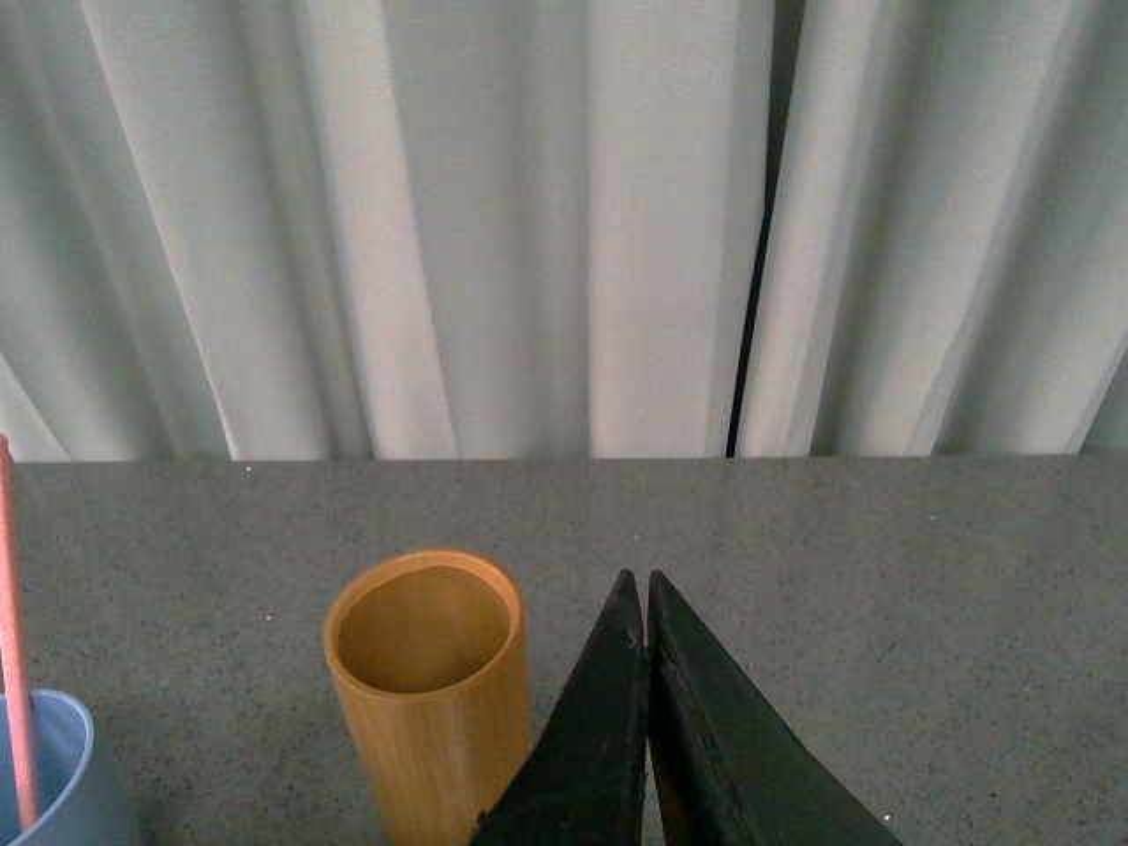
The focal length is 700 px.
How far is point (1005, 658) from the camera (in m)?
0.43
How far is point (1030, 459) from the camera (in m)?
0.60
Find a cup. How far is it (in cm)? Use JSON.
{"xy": [425, 633], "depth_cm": 33.2}
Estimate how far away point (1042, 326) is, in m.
0.58
